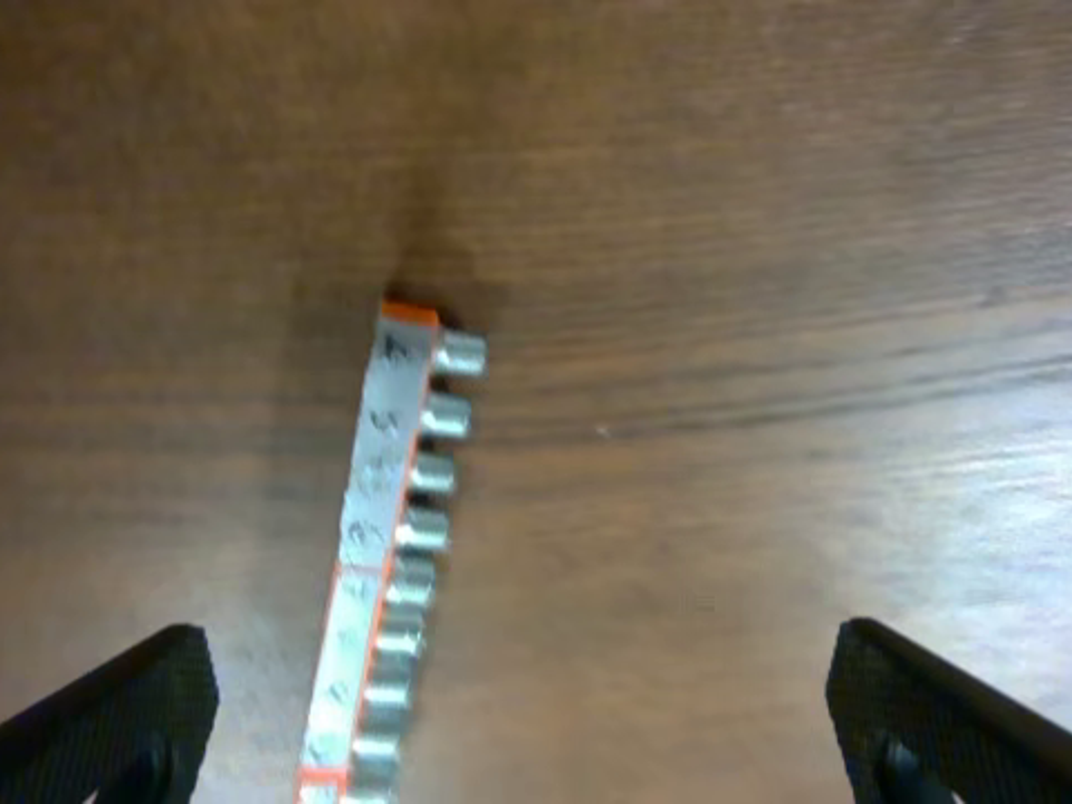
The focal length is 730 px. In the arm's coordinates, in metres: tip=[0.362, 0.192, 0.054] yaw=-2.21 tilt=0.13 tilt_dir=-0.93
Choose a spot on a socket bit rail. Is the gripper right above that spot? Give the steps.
Socket bit rail: at (394, 525)
Going straight down, the gripper lands at: (513, 462)
Gap right in the image ≈ -0.023 m
Gap up in the image ≈ -0.007 m
Image right, in the arm's axes = (cos(yaw), sin(yaw)) = (cos(-2.21), sin(-2.21)) = (-0.597, -0.803)
Image up, in the arm's axes = (-sin(yaw), cos(yaw)) = (0.803, -0.597)
Move = gap right · image right + gap up · image up = -0.023 · (-0.597, -0.803) + (-0.007) · (0.803, -0.597) = (0.008, 0.023) m
New position = tip + move = (0.362, 0.192) + (0.008, 0.023) = (0.370, 0.215) m
Distance to move = √(0.008² + 0.023²) = 0.024 m
Lined up (within 0.02 m)? 0.024 ≥ 0.02, so no
